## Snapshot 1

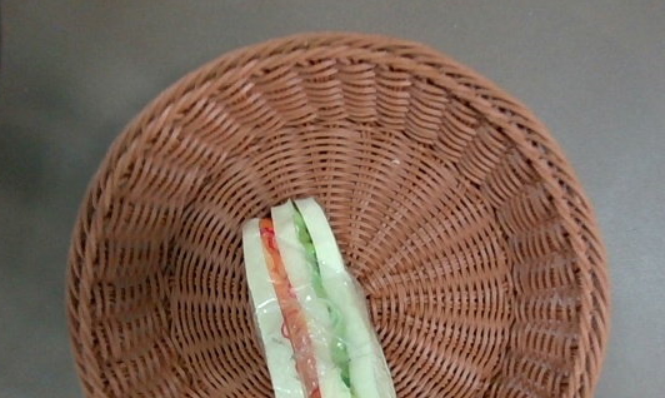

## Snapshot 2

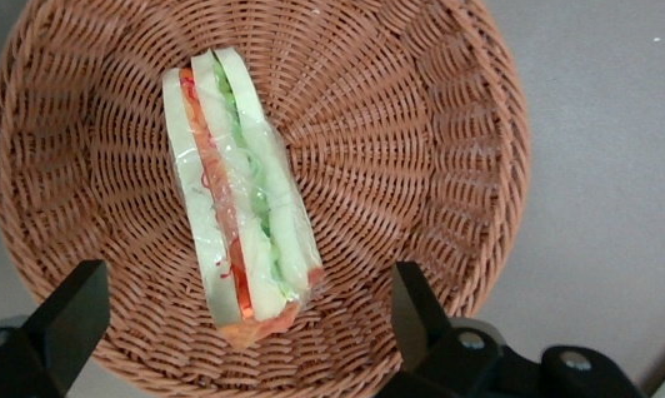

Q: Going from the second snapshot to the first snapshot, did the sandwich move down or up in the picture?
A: down
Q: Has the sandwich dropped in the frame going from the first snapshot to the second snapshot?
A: no
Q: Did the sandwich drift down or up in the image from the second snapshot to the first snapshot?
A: down
